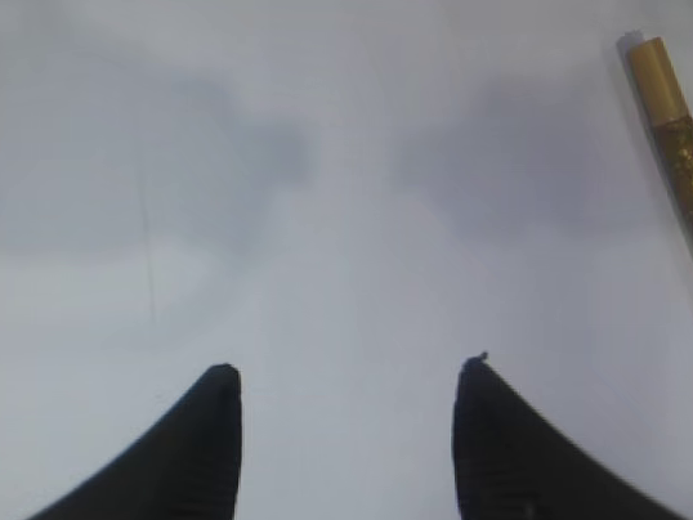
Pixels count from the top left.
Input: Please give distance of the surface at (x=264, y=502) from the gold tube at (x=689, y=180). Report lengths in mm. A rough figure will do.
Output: roughly 204 mm
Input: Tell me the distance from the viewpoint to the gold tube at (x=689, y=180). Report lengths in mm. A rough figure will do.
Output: The camera is 246 mm from the gold tube at (x=689, y=180).
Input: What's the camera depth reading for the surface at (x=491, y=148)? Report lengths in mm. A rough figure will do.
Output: I'd say 244 mm.
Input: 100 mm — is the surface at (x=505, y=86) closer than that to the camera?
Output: No.
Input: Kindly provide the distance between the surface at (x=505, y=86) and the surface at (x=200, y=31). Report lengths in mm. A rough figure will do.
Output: Just about 116 mm.
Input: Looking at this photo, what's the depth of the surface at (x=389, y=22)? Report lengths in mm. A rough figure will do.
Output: I'd estimate 234 mm.
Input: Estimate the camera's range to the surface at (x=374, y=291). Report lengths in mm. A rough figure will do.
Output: Around 243 mm.
